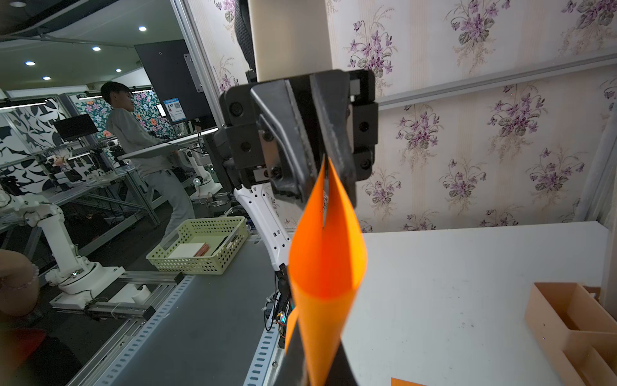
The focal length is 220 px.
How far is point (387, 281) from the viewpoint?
0.565 m

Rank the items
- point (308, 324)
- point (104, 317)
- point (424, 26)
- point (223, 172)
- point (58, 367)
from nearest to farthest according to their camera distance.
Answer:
point (308, 324)
point (223, 172)
point (424, 26)
point (58, 367)
point (104, 317)

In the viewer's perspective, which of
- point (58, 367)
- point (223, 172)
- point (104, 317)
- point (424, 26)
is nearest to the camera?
point (223, 172)

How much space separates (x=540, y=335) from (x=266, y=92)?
0.576 meters

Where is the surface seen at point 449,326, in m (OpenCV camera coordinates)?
(0.283, 0.258, 0.443)

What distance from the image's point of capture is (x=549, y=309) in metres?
0.351

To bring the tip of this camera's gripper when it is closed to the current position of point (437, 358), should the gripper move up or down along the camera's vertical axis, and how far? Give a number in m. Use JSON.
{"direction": "down", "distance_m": 0.238}

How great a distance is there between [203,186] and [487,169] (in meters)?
1.341

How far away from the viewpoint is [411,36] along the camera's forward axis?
20.92 inches

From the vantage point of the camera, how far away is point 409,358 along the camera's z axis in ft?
1.350

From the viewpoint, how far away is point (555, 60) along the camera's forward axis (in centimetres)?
49.4

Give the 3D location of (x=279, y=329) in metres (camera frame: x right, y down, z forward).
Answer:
(-0.072, 0.297, 0.501)

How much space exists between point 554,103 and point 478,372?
1.996 ft

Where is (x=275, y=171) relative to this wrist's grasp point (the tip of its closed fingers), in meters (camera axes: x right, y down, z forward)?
(-0.025, -0.064, 0.059)

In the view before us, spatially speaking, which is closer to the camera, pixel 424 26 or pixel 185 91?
pixel 424 26

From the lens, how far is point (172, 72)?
71.1 centimetres

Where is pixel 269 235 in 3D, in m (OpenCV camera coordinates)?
(-0.088, 0.089, 0.471)

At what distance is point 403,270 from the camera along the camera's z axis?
1.912 ft

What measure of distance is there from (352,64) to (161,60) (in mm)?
599

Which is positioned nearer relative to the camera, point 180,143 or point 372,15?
point 372,15

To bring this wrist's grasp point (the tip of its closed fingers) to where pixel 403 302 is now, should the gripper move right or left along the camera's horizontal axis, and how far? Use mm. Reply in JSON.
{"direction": "right", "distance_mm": 217}

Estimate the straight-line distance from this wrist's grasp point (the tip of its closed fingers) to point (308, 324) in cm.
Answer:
5.0

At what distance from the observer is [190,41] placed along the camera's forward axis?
0.607m

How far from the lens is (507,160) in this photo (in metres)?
0.611

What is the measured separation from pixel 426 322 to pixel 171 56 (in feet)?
3.260

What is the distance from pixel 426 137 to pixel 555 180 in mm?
374

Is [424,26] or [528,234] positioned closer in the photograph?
[424,26]
